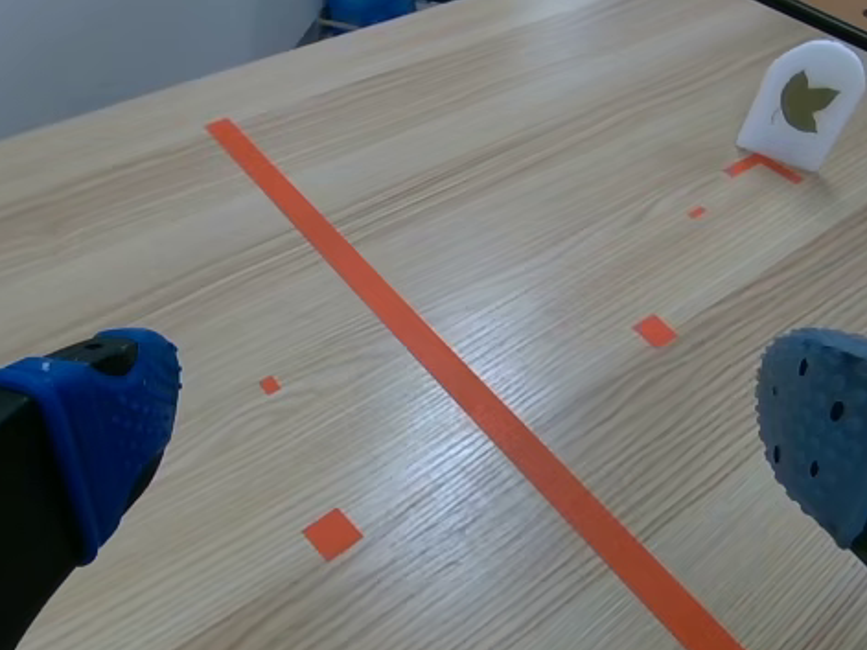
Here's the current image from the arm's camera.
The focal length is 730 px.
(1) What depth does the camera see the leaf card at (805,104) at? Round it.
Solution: 50 centimetres
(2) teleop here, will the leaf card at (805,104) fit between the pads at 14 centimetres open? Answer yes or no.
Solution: Yes
